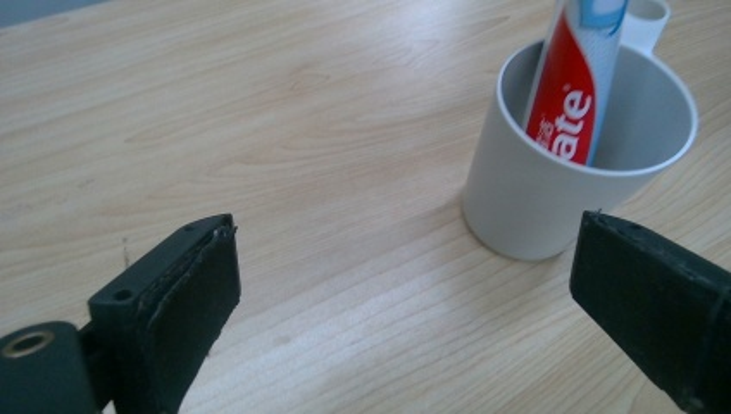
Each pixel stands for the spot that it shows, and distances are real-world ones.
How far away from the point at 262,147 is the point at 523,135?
0.178 m

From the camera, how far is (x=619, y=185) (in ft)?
0.494

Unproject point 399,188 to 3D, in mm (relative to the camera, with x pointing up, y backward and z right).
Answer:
(12, -245, 22)

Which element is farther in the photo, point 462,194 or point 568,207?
point 462,194

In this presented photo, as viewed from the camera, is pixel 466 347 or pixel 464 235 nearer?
pixel 466 347

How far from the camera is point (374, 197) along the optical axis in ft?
0.796

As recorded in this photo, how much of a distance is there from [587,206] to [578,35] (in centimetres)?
7.3

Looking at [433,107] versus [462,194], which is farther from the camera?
[433,107]

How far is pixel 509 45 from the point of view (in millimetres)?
311

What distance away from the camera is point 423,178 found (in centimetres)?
24.8

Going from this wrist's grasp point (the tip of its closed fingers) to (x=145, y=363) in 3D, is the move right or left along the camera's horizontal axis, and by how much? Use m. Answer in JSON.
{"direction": "left", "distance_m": 0.045}

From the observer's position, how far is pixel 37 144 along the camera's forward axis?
10.67 inches

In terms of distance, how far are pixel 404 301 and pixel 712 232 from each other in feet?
0.637

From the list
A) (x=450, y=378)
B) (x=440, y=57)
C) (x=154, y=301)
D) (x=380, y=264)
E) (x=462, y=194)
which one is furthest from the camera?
(x=440, y=57)

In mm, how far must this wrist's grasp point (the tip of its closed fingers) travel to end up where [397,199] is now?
129

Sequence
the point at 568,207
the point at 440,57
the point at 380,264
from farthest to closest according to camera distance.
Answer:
the point at 440,57 > the point at 380,264 > the point at 568,207

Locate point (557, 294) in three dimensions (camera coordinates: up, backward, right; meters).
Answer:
(-0.049, -0.208, 0.107)

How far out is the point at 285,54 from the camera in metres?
0.309

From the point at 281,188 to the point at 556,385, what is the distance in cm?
19.2

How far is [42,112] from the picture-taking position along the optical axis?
0.937 feet

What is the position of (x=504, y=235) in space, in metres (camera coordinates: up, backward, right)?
(-0.015, -0.204, 0.076)

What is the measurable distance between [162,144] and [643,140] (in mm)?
290

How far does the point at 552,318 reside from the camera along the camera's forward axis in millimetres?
202

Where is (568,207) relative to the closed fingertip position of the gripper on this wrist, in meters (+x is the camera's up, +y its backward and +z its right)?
(0.007, -0.055, 0.082)

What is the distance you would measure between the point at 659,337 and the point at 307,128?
0.780ft

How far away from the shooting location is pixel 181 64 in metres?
0.307

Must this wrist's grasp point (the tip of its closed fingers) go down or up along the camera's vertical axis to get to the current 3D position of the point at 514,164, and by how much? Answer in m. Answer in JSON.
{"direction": "up", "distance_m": 0.026}
